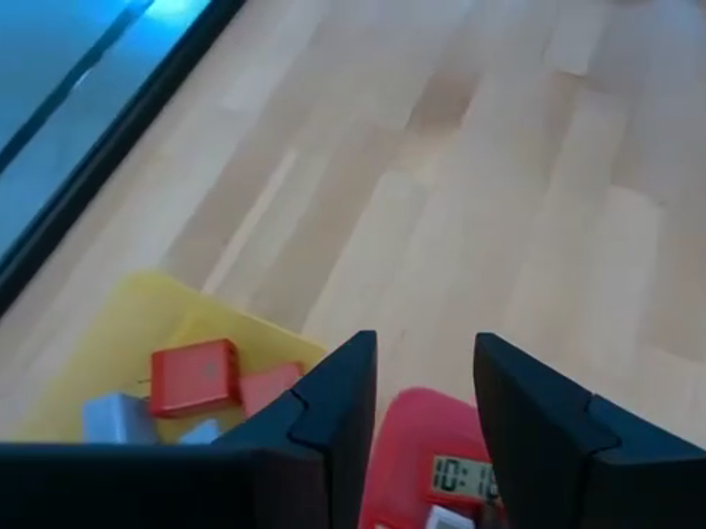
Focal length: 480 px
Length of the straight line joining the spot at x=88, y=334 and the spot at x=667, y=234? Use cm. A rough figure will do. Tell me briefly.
approx 46 centimeters

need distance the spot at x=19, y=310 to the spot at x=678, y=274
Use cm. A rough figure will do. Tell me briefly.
Around 53 centimeters.

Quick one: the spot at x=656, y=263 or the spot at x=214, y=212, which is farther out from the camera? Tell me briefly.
The spot at x=214, y=212 is further away.

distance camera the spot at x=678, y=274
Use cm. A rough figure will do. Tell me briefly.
The spot at x=678, y=274 sits about 35 centimeters away.

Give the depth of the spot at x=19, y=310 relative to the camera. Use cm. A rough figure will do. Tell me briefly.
About 41 centimeters from the camera.

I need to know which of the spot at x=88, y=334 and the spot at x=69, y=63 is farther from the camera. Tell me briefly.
Farther: the spot at x=69, y=63

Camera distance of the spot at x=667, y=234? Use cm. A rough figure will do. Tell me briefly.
Its depth is about 37 centimeters.

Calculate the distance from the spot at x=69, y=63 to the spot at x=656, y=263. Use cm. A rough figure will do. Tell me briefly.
Just about 209 centimeters.

